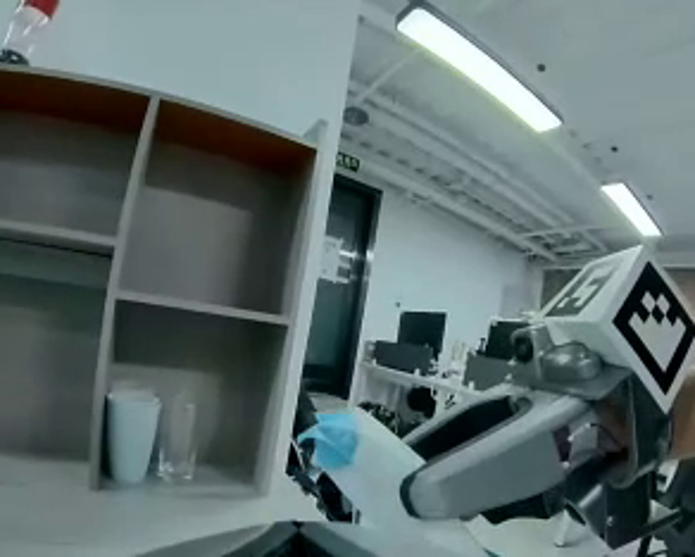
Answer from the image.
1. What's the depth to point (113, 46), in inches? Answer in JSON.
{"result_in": 20.3}
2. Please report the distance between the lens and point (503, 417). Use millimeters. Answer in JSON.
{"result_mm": 209}
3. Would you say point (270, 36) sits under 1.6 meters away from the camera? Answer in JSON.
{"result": true}
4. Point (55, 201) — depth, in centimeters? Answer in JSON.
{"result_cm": 45.9}
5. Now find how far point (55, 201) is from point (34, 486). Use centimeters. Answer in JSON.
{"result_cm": 42.9}
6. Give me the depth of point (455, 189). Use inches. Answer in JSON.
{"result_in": 163.4}
